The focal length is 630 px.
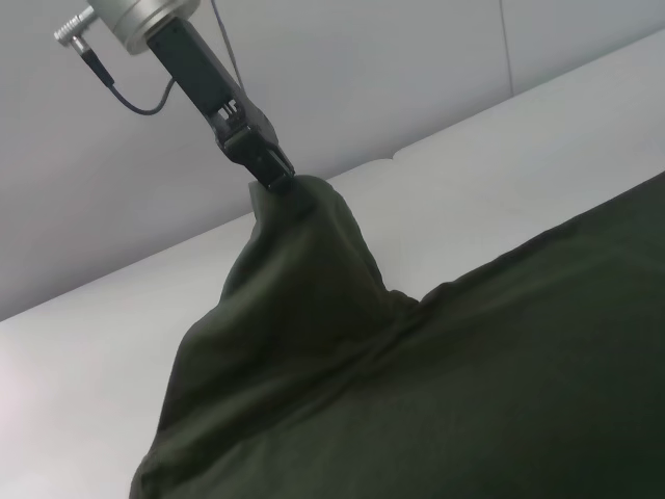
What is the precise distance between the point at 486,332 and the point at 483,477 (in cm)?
13.2

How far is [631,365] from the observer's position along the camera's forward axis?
0.409 meters

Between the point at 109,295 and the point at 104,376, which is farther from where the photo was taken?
the point at 109,295

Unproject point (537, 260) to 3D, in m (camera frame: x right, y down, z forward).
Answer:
(0.170, 0.008, 0.539)

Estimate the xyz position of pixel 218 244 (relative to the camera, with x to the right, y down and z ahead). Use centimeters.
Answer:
(-14.5, -0.8, 76.0)

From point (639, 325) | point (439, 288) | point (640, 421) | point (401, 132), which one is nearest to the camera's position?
point (640, 421)

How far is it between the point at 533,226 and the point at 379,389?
244mm

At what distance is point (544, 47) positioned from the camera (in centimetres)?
91.7

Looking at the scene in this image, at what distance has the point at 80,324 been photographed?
0.675 metres

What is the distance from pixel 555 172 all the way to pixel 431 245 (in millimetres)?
174

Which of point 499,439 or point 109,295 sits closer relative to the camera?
point 499,439

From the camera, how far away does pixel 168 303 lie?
0.663 meters

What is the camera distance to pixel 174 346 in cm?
58.4

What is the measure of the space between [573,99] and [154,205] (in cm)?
56.6

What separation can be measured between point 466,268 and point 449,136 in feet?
1.136

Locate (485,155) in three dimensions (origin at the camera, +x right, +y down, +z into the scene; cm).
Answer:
(17.9, -11.7, 76.9)

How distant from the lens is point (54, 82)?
691mm

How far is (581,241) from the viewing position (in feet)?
1.792

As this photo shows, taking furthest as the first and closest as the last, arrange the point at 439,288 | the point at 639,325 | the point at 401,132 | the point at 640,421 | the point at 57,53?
1. the point at 401,132
2. the point at 57,53
3. the point at 439,288
4. the point at 639,325
5. the point at 640,421

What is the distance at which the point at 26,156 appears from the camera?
0.711 metres

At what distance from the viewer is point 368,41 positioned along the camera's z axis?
80.8 centimetres

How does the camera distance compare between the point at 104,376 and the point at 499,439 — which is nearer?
the point at 499,439

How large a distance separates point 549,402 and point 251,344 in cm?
21.3
